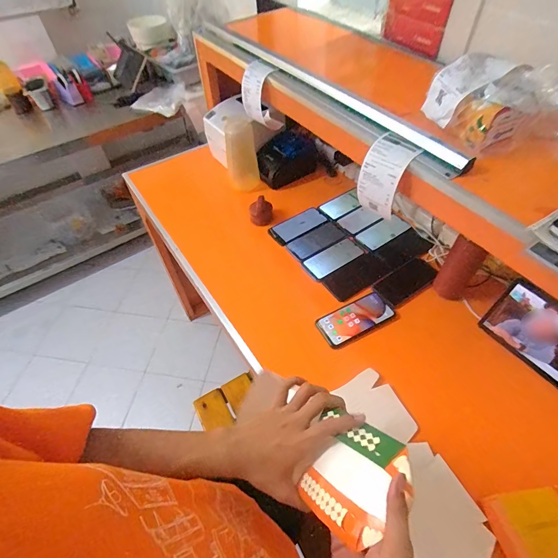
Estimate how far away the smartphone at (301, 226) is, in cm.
96.5
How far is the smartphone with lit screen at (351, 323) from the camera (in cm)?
76.6
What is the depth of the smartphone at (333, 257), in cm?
88.0
